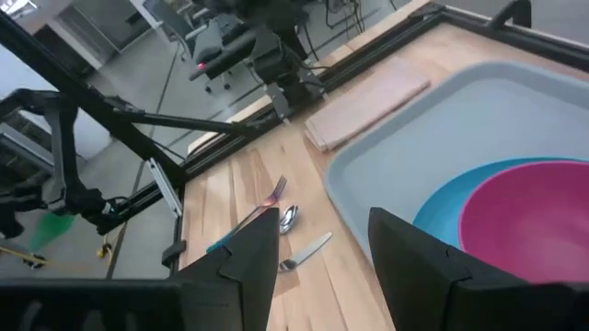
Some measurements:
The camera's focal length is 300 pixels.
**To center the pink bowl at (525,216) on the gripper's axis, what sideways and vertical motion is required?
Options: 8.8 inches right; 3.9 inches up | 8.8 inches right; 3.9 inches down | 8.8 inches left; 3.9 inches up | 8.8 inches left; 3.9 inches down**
8.8 inches right; 3.9 inches down

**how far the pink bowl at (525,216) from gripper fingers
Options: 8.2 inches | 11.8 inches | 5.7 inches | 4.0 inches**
11.8 inches

